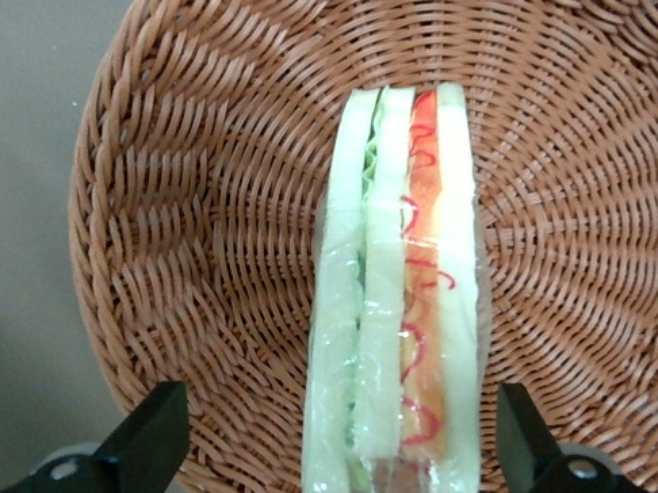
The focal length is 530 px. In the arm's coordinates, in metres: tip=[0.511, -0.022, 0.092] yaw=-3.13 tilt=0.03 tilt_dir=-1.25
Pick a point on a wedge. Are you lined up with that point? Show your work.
Wedge: at (396, 324)
Going straight down, the gripper lands at: (346, 390)
Error right in the image ≈ 0.015 m
Error up in the image ≈ 0.024 m
Image right, in the arm's axes = (cos(yaw), sin(yaw)) = (cos(-3.13), sin(-3.13)) = (-1.000, -0.012)
Image up, in the arm's axes = (-sin(yaw), cos(yaw)) = (0.012, -1.000)
Move = error right × image right + error up × image up = 0.015 × (-1.000, -0.012) + 0.024 × (0.012, -1.000) = (-0.015, -0.024) m
Target = tip + move = (0.511, -0.022) + (-0.015, -0.024) = (0.496, -0.046) m
Length of the move = √((-0.015)² + (-0.024)²) = 0.028 m
Lined up (within 0.02 m)? 0.028 ≥ 0.02, so no
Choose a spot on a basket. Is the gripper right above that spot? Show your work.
Basket: at (626, 161)
Going straight down, the gripper lands at: (346, 390)
Error right in the image ≈ 0.118 m
Error up in the image ≈ 0.068 m
Image right, in the arm's axes = (cos(yaw), sin(yaw)) = (cos(-3.13), sin(-3.13)) = (-1.000, -0.012)
Image up, in the arm's axes = (-sin(yaw), cos(yaw)) = (0.012, -1.000)
Move = error right × image right + error up × image up = 0.118 × (-1.000, -0.012) + 0.068 × (0.012, -1.000) = (-0.117, -0.069) m
Target = tip + move = (0.511, -0.022) + (-0.117, -0.069) = (0.394, -0.091) m
Length of the move = √((-0.117)² + (-0.069)²) = 0.136 m
Lined up (within 0.02 m)? 0.136 ≥ 0.02, so no
